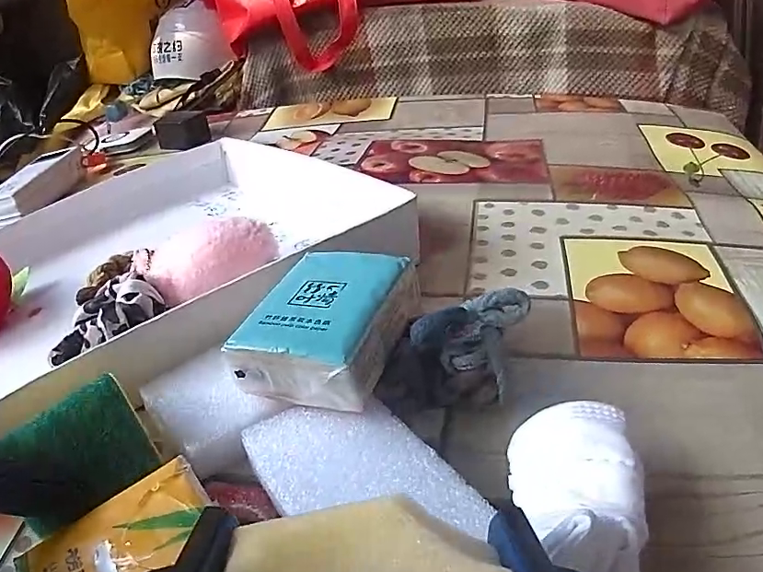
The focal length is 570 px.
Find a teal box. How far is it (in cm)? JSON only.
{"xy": [316, 340], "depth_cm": 19.2}
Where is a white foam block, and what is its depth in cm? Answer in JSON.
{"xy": [316, 461], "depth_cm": 18.6}
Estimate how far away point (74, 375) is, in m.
0.214
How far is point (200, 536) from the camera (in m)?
0.104
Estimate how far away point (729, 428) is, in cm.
19.3
